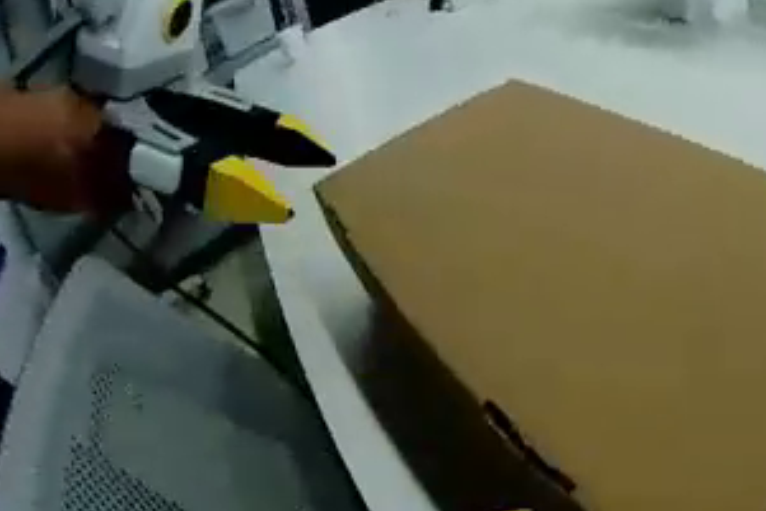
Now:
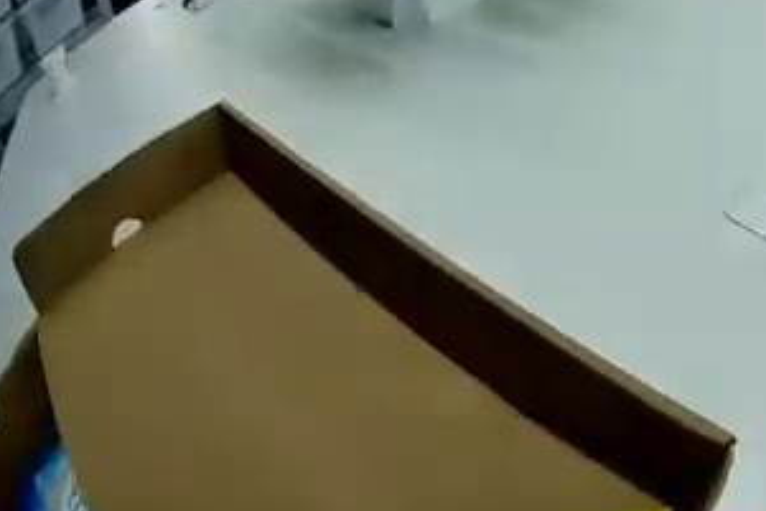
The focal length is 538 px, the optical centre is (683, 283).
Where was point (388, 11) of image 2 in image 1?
[682, 13]
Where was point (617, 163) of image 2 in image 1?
out of view
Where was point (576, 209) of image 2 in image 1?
out of view
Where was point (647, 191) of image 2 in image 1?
out of view
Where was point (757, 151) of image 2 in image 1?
out of view
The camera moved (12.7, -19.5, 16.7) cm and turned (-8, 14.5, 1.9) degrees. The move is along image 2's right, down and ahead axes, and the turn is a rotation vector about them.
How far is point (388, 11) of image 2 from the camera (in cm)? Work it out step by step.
Match in image 1: (682, 13)
Lens distortion: too large to triangulate
Depth by eye ≈ 45.6 cm
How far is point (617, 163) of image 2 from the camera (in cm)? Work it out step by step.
Match in image 1: out of view, so can't triangulate
Depth by eye ≈ 34.8 cm
